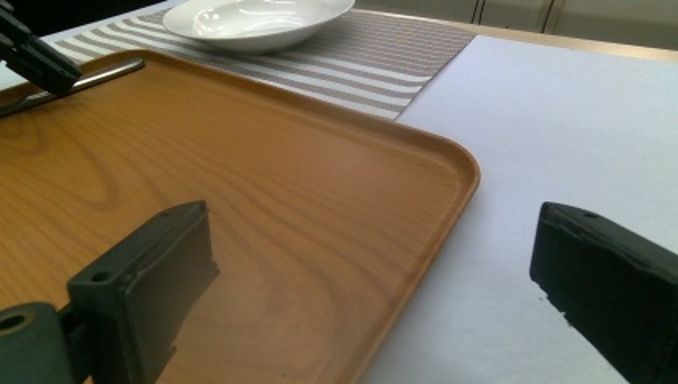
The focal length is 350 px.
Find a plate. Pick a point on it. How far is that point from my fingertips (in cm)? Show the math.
Where the fingertips would meet: pixel (365, 212), depth ≈ 11.2 cm
Plate: pixel (240, 26), depth ≈ 42.4 cm
Ahead = object depth - fingertip depth = 42.4 - 11.2 = 31.2 cm
Right of the fingertips ≈ -12.9 cm
Down from the fingertips ≈ -20.9 cm
Total distance = √(ahead² + right² + down²) = √(31.2² + (-12.9)² + (-20.9)²) = 39.7 cm
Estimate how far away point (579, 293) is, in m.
0.080
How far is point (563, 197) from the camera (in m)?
0.194
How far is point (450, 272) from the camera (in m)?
0.162
